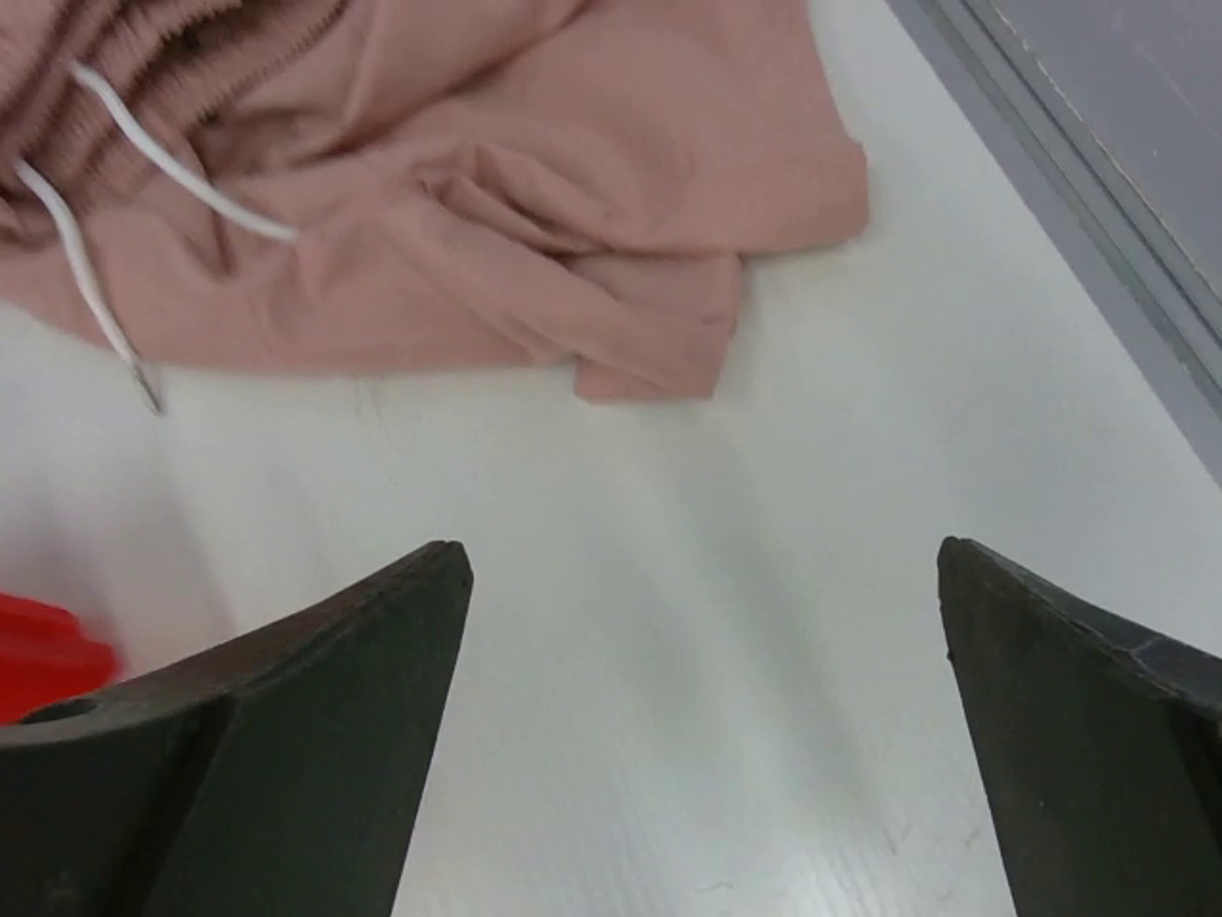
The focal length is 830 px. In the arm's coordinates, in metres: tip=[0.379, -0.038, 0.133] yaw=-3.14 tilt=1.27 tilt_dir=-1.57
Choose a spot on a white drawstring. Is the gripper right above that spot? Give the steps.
White drawstring: at (88, 77)
Where the gripper would land: (702, 657)
Gap right in the image ~ -0.203 m
Gap up in the image ~ 0.178 m
Image right, in the arm's axes = (cos(yaw), sin(yaw)) = (cos(-3.14), sin(-3.14)) = (-1.000, -0.002)
Image up, in the arm's axes = (-sin(yaw), cos(yaw)) = (0.002, -1.000)
Move = gap right * image right + gap up * image up = -0.203 * (-1.000, -0.002) + 0.178 * (0.002, -1.000) = (0.203, -0.178) m
New position = tip + move = (0.379, -0.038) + (0.203, -0.178) = (0.582, -0.216) m
Distance to move = sqrt(0.203**2 + (-0.178)**2) = 0.270 m
Lined up (within 0.02 m)? 0.270 >= 0.02, so no
